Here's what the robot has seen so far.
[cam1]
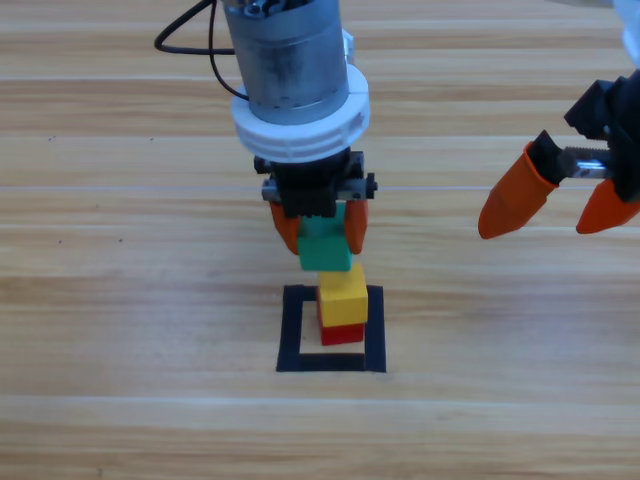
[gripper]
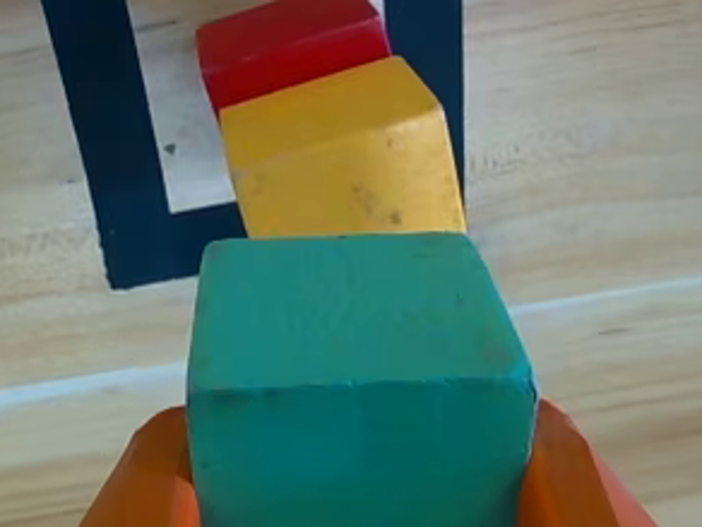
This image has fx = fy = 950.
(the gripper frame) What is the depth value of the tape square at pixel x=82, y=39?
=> approximately 23.5 centimetres
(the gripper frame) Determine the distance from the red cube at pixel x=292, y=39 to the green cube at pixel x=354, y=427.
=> approximately 11.8 centimetres
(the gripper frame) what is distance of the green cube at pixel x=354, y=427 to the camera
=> approximately 10.8 centimetres
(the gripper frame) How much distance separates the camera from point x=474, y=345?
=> approximately 11.2 centimetres
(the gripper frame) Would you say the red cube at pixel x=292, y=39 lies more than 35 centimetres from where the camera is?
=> no
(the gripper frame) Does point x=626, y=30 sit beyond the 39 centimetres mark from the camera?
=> no
